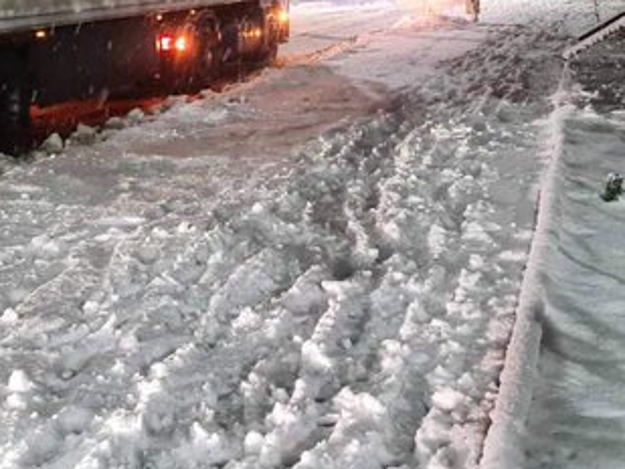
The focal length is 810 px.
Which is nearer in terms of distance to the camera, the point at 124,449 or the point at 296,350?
the point at 124,449

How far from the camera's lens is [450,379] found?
3.48 m

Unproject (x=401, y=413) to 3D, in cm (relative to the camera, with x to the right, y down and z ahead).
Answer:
(32, 65, 324)

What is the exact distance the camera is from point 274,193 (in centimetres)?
593

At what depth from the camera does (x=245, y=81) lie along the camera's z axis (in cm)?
1210

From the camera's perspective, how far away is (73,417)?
314cm

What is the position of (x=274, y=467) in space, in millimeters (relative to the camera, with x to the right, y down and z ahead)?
(-143, 774, 2901)

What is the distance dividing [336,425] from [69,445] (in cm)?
97

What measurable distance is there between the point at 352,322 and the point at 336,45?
14214 millimetres

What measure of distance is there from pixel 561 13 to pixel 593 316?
23.1 m

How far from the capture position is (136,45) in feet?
31.4

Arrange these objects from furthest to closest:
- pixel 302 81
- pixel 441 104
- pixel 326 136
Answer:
pixel 302 81 > pixel 441 104 > pixel 326 136

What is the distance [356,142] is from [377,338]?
3.99 metres

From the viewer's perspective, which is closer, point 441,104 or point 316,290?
point 316,290

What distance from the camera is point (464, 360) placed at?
3.63 meters

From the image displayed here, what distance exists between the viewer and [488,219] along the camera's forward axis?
5.41 meters

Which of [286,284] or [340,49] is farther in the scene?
[340,49]

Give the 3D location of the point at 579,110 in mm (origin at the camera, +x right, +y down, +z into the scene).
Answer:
(2847, -1379, 9004)

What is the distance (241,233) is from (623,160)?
11.1 ft

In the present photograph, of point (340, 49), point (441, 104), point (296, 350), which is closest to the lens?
point (296, 350)

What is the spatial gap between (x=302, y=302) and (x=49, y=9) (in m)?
4.61

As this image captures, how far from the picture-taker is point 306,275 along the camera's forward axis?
14.7ft

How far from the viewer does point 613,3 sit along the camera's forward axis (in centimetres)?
1877
